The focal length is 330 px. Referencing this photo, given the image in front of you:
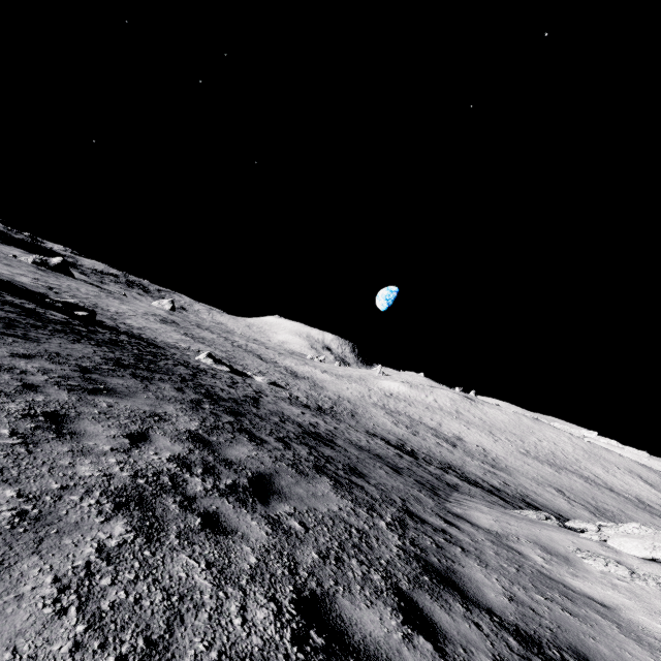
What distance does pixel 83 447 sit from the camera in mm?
3787

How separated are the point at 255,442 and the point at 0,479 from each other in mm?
4703

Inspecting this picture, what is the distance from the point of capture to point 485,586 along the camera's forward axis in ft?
13.2

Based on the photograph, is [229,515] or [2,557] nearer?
[2,557]

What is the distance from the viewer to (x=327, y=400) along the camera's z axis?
1690 inches

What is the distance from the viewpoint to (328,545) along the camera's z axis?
3582mm

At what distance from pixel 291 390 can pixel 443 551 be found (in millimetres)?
35215

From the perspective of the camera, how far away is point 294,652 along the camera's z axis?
6.69ft

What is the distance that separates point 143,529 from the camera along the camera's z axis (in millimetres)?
2709

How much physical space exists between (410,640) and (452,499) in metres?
8.69

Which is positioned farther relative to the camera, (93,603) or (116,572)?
(116,572)

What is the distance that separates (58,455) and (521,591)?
5660mm

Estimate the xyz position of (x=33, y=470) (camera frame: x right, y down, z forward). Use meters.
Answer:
(-2.66, 1.25, 2.96)

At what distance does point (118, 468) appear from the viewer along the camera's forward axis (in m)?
3.61

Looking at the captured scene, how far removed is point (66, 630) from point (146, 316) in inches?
2954

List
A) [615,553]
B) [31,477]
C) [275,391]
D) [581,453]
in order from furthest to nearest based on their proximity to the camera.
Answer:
[581,453], [275,391], [615,553], [31,477]

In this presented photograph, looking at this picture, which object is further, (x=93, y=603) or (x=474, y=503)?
(x=474, y=503)

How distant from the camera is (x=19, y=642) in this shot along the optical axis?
154cm

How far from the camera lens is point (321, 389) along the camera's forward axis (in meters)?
52.2

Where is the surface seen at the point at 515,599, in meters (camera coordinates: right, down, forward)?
(2.21, 3.21, 3.94)

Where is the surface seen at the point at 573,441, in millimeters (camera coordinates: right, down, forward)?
(47238, 21563, 64188)

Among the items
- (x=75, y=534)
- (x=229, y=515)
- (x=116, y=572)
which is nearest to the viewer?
(x=116, y=572)

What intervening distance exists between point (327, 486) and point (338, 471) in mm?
1690
